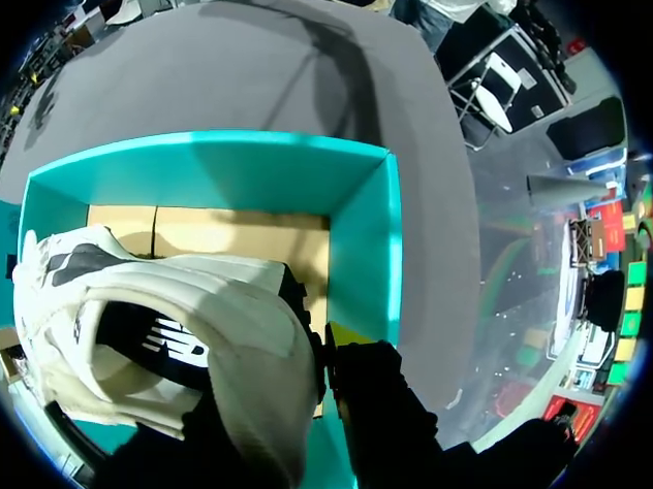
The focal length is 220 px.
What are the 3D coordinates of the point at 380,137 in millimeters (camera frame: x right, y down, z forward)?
(81, -158, 290)

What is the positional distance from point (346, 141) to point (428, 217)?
8.93 inches

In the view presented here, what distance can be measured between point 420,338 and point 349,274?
192mm

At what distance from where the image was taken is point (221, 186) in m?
0.166

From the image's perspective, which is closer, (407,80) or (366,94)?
(366,94)

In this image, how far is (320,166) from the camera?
0.455ft

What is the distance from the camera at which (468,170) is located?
33.7 cm

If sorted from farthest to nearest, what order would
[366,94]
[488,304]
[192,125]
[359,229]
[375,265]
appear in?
[488,304] > [366,94] > [192,125] > [359,229] > [375,265]

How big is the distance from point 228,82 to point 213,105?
0.053 m

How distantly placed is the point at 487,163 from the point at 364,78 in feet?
6.116

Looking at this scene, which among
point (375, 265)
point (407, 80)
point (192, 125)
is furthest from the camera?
point (407, 80)

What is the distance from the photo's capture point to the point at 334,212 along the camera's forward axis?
0.775 ft

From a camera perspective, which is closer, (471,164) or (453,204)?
(453,204)

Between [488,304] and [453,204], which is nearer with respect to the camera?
[453,204]

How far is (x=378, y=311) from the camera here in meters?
0.128

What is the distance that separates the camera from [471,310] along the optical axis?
312 mm

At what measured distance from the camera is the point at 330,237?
248 millimetres

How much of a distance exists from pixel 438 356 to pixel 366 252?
0.889ft

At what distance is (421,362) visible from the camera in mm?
278

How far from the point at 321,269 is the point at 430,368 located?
0.810 ft

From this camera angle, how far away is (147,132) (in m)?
0.206

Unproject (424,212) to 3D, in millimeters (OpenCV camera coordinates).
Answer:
(144, -47, 297)

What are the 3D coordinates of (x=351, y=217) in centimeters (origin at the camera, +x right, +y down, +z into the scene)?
(2.2, -2.3, 18.5)
